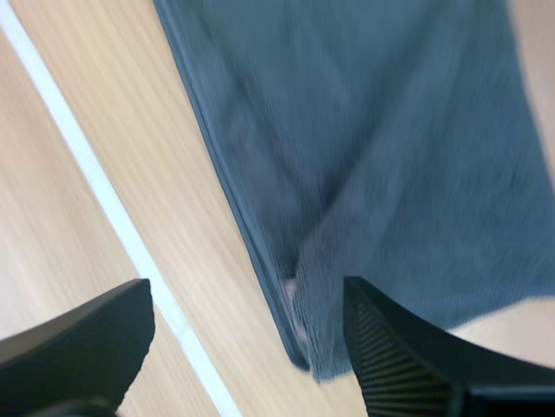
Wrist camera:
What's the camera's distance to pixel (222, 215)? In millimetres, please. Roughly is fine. 170 mm
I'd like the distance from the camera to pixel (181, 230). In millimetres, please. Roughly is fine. 168 mm
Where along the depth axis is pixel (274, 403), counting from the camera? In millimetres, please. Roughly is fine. 181 mm
